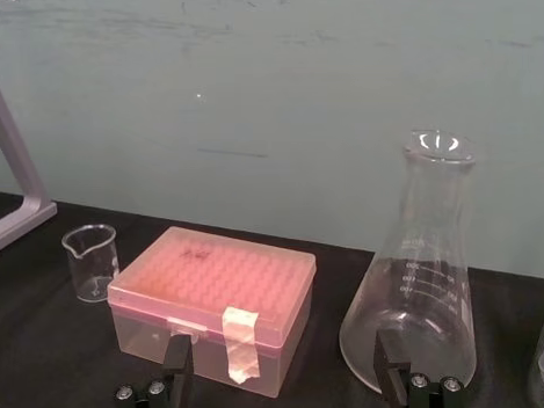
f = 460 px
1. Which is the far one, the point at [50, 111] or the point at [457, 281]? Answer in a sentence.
Seen from the camera, of the point at [50, 111] and the point at [457, 281] the further one is the point at [50, 111].
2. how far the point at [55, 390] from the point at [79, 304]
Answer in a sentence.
Between the point at [55, 390] and the point at [79, 304], the distance is 7.9cm.
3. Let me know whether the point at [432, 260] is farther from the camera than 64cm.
No
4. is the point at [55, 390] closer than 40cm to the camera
Yes
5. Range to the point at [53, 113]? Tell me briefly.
The depth of the point at [53, 113] is 77.8cm.
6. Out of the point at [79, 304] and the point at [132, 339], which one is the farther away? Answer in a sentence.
Depth comparison of the point at [79, 304] and the point at [132, 339]: the farther is the point at [79, 304].
